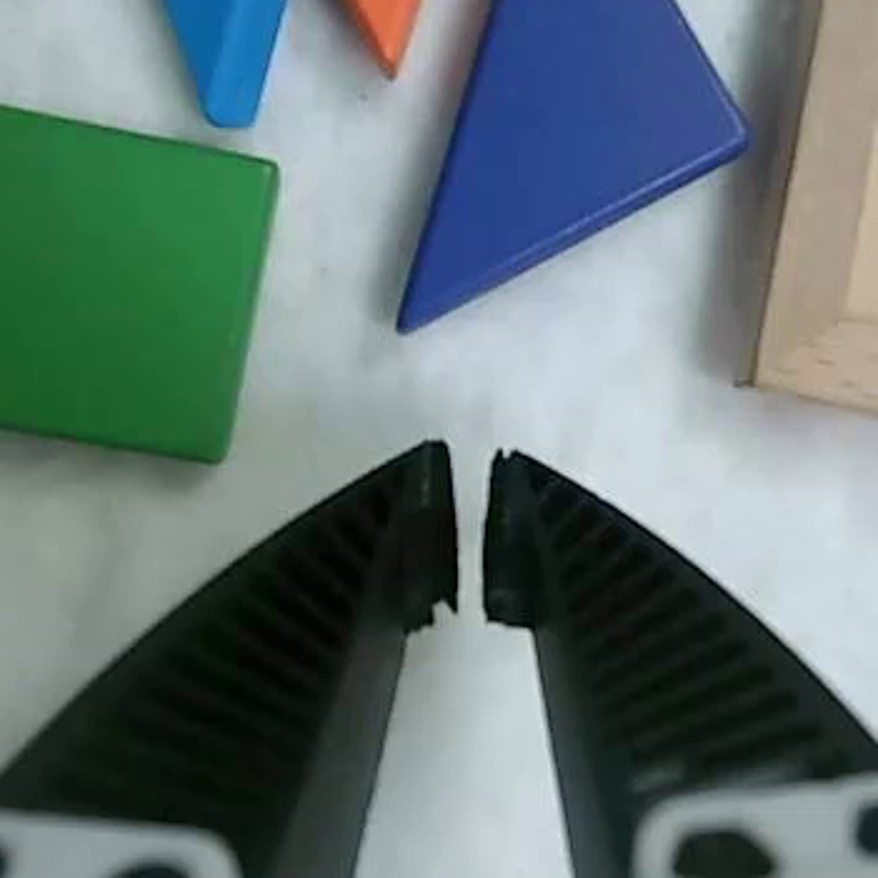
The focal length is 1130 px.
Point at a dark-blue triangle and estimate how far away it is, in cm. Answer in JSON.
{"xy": [599, 108], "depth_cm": 15.4}
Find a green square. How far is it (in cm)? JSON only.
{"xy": [93, 258], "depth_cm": 14.4}
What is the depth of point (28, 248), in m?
0.143
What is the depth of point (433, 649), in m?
0.153
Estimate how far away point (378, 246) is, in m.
0.158
